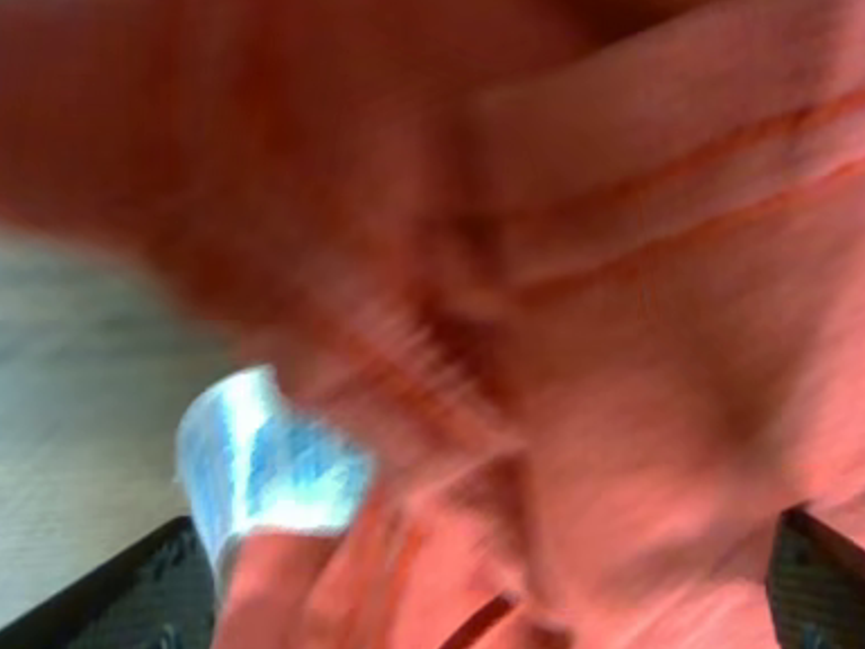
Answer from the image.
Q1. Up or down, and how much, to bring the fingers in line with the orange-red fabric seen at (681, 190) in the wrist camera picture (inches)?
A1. 2.2 inches up

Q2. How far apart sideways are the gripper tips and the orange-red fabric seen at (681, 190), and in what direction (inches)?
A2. 0.6 inches to the right

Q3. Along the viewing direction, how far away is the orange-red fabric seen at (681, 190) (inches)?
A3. 2.2 inches

